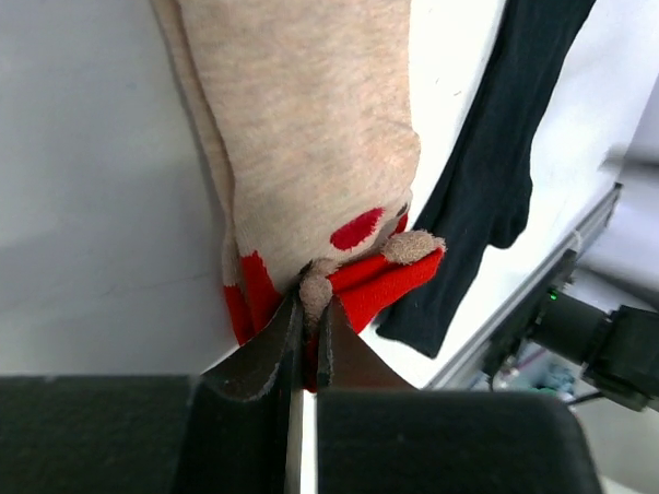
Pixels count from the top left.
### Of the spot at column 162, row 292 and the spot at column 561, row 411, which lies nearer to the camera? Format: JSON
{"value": "spot at column 561, row 411"}

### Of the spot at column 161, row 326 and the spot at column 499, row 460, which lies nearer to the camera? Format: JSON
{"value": "spot at column 499, row 460"}

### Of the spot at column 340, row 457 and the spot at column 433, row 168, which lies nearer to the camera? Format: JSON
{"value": "spot at column 340, row 457"}

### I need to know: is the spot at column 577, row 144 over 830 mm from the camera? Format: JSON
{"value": false}

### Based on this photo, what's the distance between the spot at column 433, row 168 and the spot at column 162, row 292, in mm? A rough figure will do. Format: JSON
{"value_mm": 132}

